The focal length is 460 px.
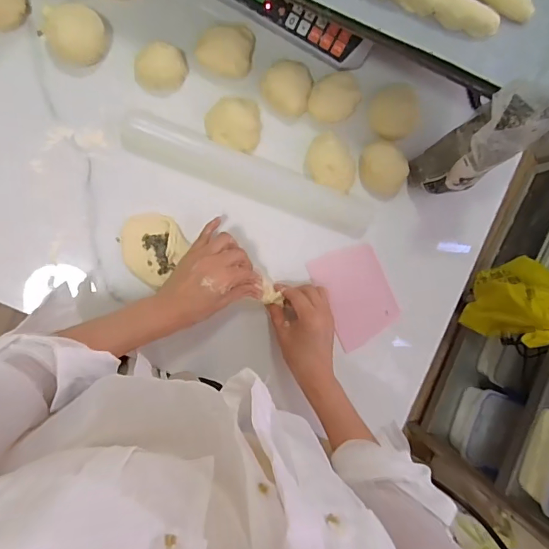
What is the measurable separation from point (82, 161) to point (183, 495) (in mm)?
421

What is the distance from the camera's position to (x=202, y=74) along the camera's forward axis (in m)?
0.556

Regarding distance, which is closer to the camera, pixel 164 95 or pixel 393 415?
pixel 164 95

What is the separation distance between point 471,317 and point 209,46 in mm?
1137

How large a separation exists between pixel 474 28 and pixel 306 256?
32.1 cm

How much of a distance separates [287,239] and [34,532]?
0.444 metres

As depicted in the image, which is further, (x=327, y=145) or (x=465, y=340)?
(x=465, y=340)

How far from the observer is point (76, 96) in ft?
1.734

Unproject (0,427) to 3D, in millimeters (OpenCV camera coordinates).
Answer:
(-195, 108, 337)

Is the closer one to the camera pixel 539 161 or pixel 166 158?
pixel 166 158

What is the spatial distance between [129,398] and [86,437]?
3.8 cm

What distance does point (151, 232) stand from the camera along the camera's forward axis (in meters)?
0.551

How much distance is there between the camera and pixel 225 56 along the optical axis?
53.2 cm

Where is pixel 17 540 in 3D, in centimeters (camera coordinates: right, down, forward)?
(-9.4, 9.7, 17.6)

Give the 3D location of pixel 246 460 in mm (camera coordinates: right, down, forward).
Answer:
(-17, 112, 288)

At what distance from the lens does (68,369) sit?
38.1 centimetres

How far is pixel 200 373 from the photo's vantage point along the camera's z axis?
58.3 cm

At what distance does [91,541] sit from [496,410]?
4.563ft

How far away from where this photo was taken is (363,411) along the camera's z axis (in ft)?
1.972

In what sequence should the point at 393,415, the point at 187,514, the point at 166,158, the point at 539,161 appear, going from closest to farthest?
the point at 187,514
the point at 166,158
the point at 393,415
the point at 539,161

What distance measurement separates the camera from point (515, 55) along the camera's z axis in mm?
508

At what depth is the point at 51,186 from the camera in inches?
20.69

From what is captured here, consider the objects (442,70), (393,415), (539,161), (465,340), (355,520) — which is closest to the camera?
(355,520)
